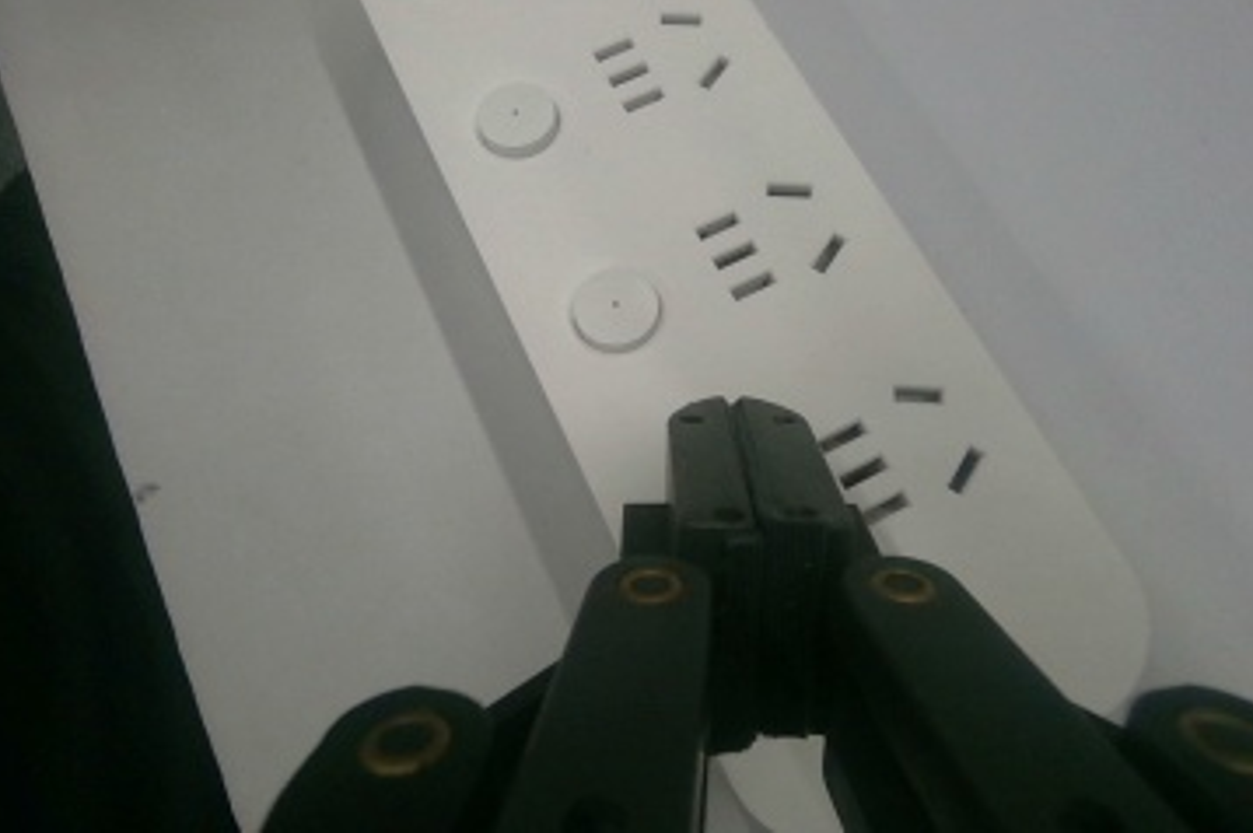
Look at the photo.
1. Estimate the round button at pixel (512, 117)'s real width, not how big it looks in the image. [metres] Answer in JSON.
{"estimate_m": 0.015}
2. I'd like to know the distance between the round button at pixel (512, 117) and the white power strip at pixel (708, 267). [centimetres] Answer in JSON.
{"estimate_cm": 4.6}
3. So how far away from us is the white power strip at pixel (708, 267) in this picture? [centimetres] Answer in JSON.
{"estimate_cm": 12.8}
